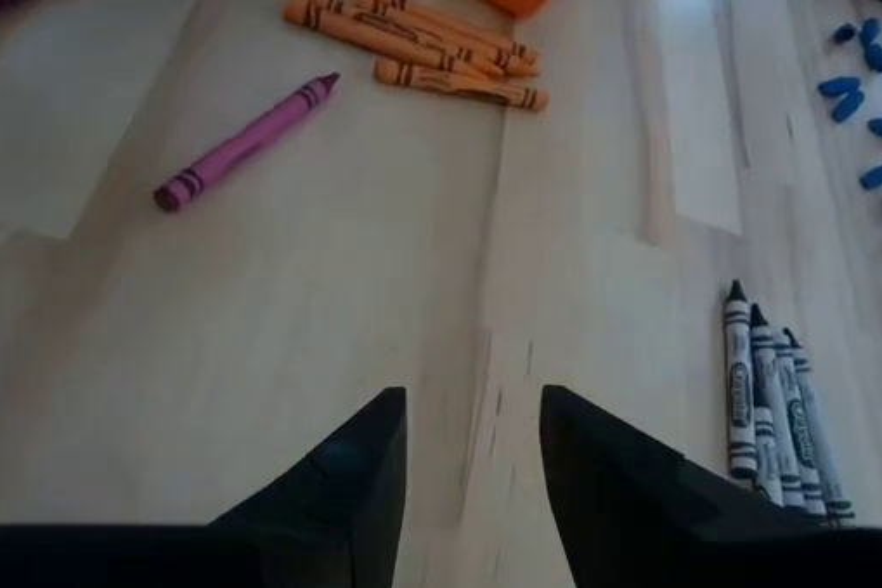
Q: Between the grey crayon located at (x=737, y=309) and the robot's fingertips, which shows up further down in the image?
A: the robot's fingertips
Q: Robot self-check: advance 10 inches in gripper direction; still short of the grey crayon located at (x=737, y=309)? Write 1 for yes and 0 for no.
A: 0
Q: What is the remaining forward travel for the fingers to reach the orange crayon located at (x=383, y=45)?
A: 17.3 centimeters
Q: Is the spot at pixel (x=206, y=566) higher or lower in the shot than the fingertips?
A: lower
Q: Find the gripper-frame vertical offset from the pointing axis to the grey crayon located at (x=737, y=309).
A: 3.0 centimeters down
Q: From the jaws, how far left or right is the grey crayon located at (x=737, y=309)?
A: 13.0 centimeters right
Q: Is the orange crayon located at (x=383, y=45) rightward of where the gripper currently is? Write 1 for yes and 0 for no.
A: 0
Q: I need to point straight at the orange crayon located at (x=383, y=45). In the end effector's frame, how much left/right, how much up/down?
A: 2.5 centimeters left; 7.9 centimeters up
